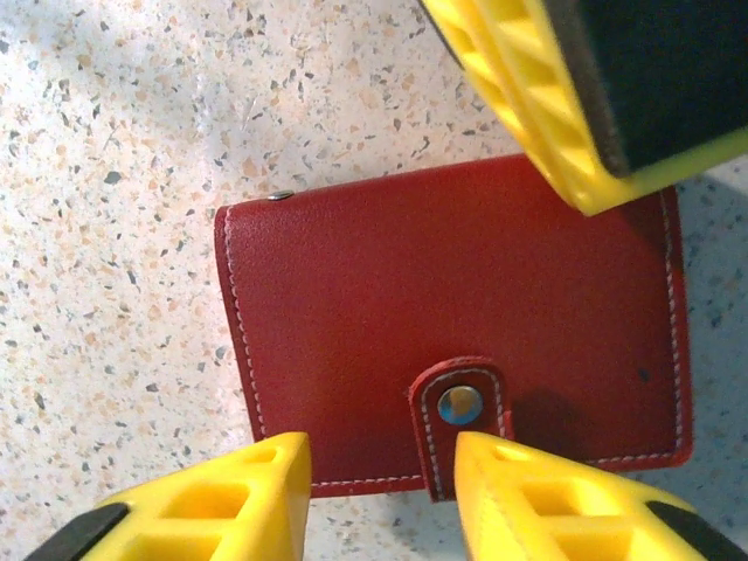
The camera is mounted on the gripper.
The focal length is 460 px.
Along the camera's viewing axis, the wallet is 0.104 m out.
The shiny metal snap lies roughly 0.022 m from the fingertips.
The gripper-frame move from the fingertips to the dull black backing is 0.025 m to the right, 0.071 m up and 0.021 m back.
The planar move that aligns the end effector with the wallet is 0.014 m to the right and 0.020 m up.
